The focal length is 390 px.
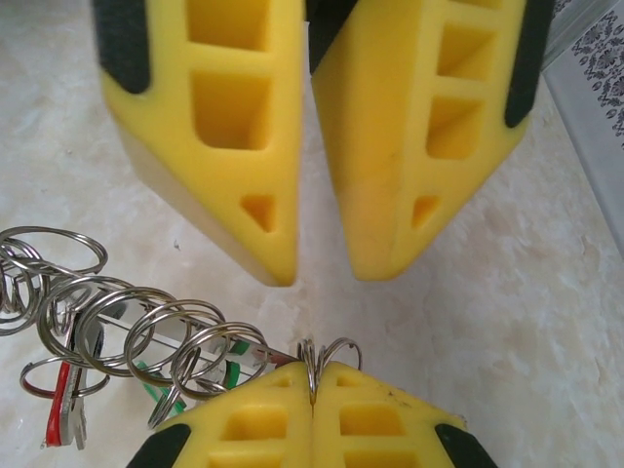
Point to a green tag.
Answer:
(233, 372)

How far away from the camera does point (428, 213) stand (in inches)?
2.69

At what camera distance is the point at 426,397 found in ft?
0.978

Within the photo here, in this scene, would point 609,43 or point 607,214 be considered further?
point 609,43

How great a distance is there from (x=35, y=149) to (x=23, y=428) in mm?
187

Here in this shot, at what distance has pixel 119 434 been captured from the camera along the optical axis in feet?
0.716

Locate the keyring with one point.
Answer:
[312, 354]

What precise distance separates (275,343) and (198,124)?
0.769ft

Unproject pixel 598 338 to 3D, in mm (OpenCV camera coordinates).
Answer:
(300, 106, 398)

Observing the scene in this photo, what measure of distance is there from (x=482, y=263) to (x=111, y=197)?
341 mm

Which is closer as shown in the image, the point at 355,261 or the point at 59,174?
the point at 355,261

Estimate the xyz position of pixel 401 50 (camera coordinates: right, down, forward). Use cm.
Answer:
(1.5, -3.1, 6.3)

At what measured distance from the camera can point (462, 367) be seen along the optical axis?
0.322 meters

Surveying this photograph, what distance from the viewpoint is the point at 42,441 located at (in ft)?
0.672

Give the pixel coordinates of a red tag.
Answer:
(57,416)

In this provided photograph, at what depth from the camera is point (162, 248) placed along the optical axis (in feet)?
0.907

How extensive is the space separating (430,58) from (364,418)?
0.209 ft

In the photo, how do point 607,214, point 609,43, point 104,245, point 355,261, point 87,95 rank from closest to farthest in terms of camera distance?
point 355,261, point 104,245, point 87,95, point 607,214, point 609,43

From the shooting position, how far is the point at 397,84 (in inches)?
2.54

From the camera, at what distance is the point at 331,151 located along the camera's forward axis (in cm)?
9.3
